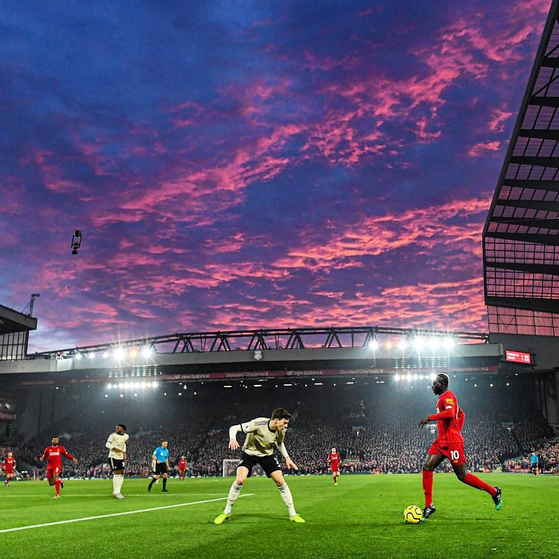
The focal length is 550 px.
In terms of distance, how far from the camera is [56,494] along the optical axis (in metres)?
18.8

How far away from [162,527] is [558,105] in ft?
125

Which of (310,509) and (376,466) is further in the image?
(376,466)

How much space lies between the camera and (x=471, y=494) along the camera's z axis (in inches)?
663

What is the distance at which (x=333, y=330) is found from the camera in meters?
58.9

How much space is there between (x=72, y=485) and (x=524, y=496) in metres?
24.3

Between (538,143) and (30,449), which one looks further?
(30,449)

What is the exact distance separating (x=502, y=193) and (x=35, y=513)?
4728 cm

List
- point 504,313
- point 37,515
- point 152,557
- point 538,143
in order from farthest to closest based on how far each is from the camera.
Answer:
point 504,313 → point 538,143 → point 37,515 → point 152,557

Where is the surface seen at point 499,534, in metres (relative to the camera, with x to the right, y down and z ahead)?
(3.12, 3.61, 7.87)

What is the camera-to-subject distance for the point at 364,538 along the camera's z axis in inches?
299

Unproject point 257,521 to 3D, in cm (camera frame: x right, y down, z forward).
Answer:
(-39, 426, 973)

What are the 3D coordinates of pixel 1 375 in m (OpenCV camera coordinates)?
(-32.09, 11.12, 64.06)

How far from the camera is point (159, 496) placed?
1809cm

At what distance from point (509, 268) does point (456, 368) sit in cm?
1369

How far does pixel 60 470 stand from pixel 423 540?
15247 millimetres

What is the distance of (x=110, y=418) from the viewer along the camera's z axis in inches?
2717

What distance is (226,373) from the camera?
6188cm

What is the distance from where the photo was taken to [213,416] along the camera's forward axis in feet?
218

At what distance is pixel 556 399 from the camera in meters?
57.3

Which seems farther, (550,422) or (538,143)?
(550,422)

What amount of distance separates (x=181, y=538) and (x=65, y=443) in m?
62.6

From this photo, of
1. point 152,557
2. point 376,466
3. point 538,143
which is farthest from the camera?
point 376,466
